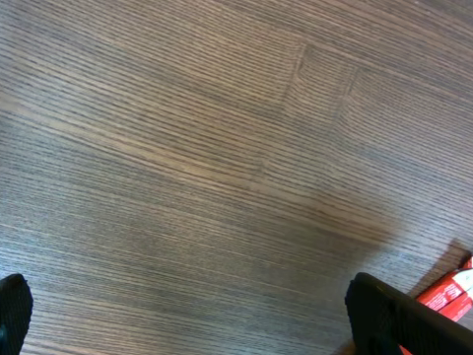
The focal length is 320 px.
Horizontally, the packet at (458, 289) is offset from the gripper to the right.
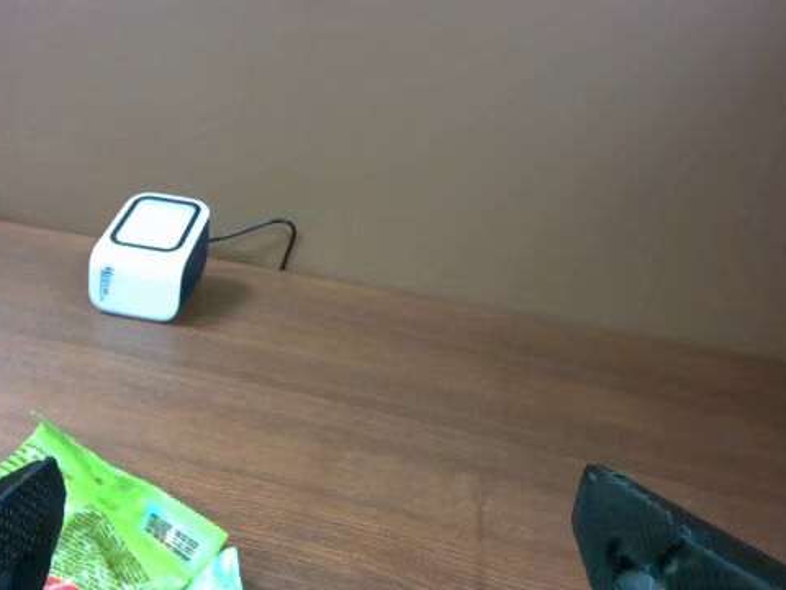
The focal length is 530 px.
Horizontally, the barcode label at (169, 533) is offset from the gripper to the left.
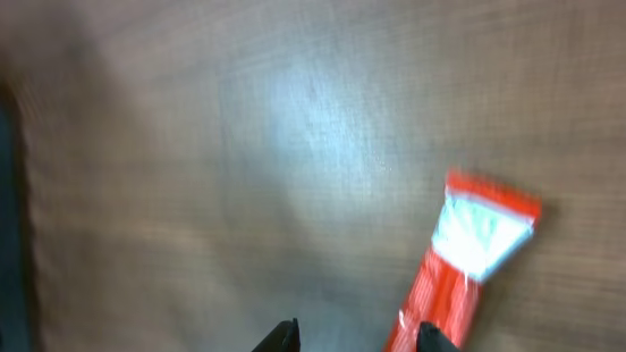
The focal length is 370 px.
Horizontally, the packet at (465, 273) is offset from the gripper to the right.
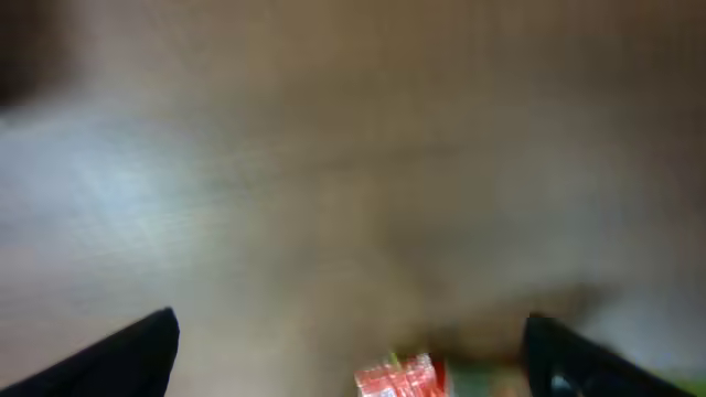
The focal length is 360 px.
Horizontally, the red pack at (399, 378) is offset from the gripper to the right.
